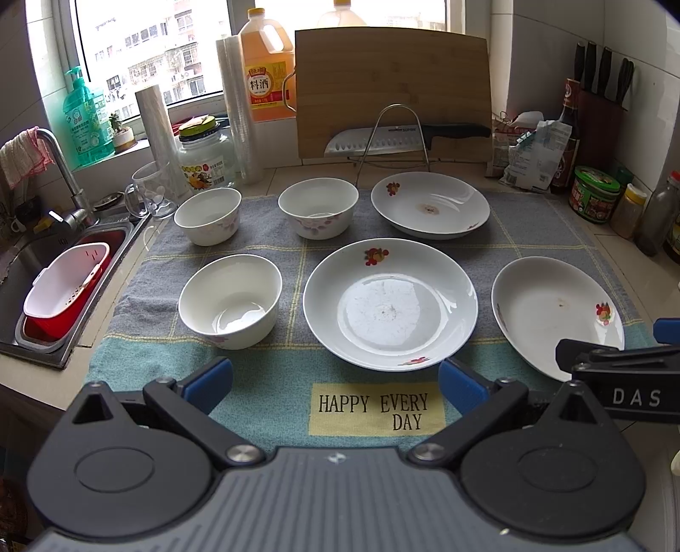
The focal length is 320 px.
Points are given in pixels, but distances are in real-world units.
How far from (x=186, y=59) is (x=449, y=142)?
0.654 meters

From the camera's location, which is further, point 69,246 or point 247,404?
point 69,246

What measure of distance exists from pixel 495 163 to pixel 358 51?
13.26 inches

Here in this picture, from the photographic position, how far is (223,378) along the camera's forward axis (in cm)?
12.9

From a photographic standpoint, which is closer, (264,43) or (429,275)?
(429,275)

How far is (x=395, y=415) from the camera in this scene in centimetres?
26.0

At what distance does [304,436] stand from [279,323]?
0.428 feet

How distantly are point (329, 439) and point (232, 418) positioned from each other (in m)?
0.091

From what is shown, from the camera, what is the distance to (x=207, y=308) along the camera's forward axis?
32.8 centimetres

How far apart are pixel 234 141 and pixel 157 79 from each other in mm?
390

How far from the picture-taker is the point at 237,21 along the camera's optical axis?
47.1 cm

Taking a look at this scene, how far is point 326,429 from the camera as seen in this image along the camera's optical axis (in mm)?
255

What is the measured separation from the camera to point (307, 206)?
1.513 feet

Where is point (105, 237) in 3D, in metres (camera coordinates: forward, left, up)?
(0.530, 0.485, 0.099)

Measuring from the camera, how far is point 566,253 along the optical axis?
392 millimetres

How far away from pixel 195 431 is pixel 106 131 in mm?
863

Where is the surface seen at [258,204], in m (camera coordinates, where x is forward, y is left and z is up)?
(0.519, 0.133, 0.137)

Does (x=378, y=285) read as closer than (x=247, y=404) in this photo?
No

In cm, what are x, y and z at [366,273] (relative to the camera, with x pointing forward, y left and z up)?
(37.7, -3.6, 1.3)

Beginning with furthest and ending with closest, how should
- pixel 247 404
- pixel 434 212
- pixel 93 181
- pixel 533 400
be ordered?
pixel 93 181 → pixel 434 212 → pixel 247 404 → pixel 533 400

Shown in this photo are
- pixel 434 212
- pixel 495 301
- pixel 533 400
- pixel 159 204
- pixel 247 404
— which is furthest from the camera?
pixel 159 204

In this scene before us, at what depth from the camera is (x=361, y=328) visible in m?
0.324

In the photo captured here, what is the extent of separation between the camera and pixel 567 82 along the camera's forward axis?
0.376m
